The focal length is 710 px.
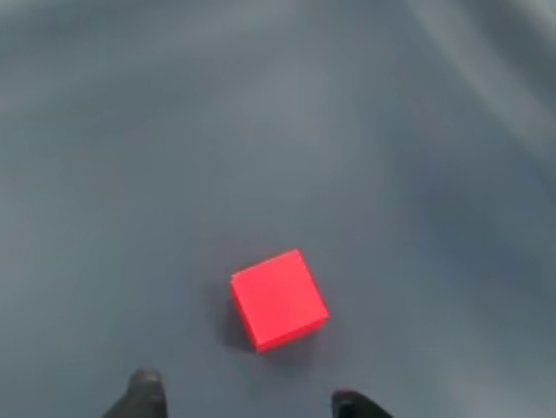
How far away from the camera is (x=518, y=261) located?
8.87 inches

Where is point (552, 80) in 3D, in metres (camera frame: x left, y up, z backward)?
(-0.096, 0.045, -0.257)

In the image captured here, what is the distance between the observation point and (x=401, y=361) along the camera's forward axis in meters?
0.210

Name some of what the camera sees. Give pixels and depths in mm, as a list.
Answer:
- red cube (275,300): 200 mm

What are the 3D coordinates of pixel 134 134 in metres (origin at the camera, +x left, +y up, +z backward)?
(0.049, 0.026, -0.245)

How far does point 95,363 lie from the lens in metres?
0.208

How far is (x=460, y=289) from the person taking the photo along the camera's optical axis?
0.724ft

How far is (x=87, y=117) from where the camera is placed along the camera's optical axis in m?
0.248

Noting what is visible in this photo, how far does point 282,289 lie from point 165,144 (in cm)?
7.4

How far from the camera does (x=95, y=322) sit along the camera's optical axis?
214 mm

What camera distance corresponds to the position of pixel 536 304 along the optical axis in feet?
0.717

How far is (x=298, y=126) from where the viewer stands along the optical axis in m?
0.248

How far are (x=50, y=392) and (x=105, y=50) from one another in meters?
0.125

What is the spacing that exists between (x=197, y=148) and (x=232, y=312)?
0.060m

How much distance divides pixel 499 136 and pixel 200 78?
0.346 ft
